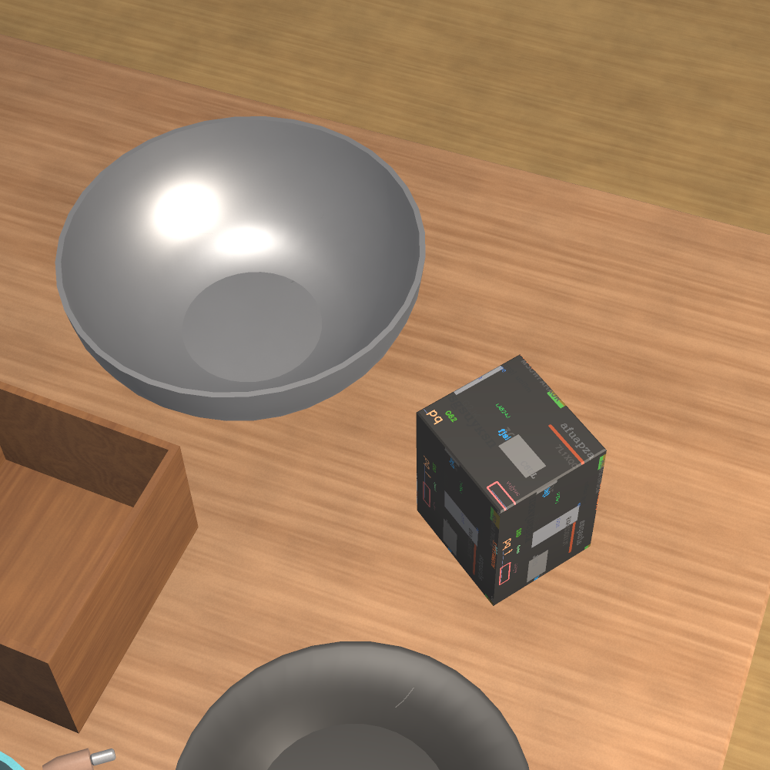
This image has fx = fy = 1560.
[INFO] more distant of the plug located at (80, 760) / the bowl located at (242, 266): The bowl
[INFO] d(the bowl located at (242, 266), the box located at (507, 477)): 25.3 cm
[INFO] the box located at (507, 477) distance from viewpoint: 69.6 cm
[INFO] estimated 3D distance, the spot at pixel (159, 463) to the plug located at (80, 760): 14.0 cm
[INFO] the spot at pixel (350, 167) depth value: 85.8 cm
[INFO] the spot at pixel (175, 143)-the spot at pixel (159, 463) closer to camera: The spot at pixel (159, 463)
[INFO] camera depth of the spot at pixel (332, 110): 188.3 cm
